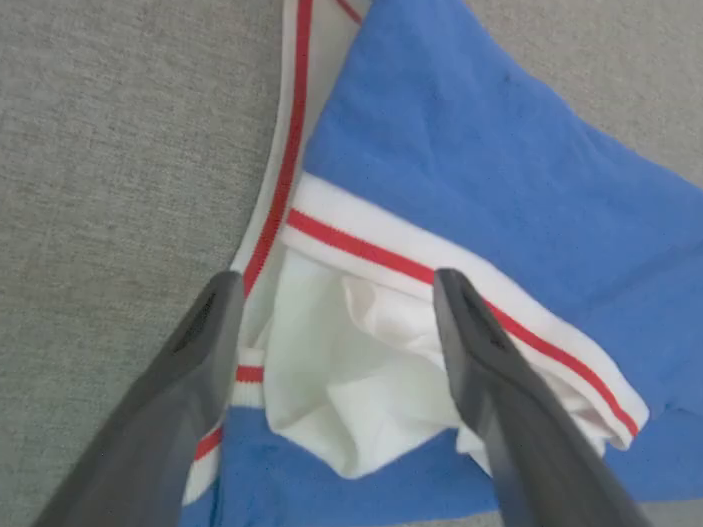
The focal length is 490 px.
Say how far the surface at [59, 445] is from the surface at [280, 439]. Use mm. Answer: Close to 59 millimeters.
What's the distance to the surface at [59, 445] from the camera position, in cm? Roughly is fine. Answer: Depth: 12 centimeters.
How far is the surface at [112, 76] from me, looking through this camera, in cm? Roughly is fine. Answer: It's 12 centimeters away.
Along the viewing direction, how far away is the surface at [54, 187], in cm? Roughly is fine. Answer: The camera is 12 centimeters from the surface at [54, 187].
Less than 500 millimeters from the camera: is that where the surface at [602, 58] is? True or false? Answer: True
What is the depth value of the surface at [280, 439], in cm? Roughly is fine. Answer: Looks like 14 centimeters.
